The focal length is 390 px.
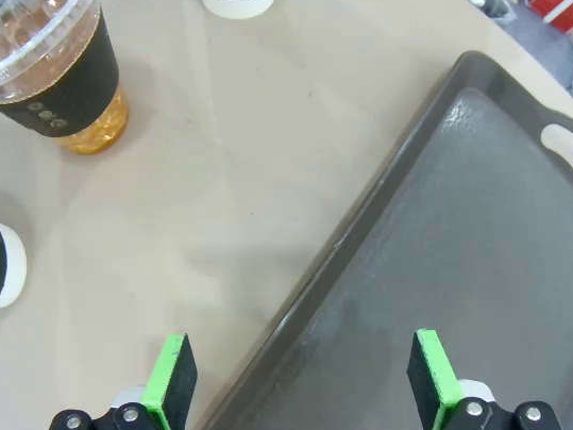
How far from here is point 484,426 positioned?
0.253ft

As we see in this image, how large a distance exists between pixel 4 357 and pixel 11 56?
0.22m

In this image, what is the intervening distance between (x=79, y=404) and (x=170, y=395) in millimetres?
173

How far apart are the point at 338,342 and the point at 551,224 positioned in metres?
0.21

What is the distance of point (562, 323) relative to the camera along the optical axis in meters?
0.27

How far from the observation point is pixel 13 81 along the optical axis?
117 mm

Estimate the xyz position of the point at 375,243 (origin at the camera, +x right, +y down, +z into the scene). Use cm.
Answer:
(6.0, 1.9, 25.6)

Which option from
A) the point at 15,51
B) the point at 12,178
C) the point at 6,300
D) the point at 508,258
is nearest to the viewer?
the point at 15,51

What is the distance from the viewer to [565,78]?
150.0 cm

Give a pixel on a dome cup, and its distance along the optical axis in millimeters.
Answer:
(41, 54), 117 millimeters

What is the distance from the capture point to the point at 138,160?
0.815ft

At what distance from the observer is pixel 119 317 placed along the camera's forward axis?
0.23m

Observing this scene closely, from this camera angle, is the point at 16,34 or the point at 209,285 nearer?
the point at 16,34

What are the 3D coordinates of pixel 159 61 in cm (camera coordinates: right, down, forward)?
(-9.5, -11.5, 26.2)

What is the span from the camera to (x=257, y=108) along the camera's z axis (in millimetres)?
265

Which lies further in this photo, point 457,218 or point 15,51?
point 457,218

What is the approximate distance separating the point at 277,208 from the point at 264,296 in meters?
0.06

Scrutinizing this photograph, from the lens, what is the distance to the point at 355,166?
26.6 cm
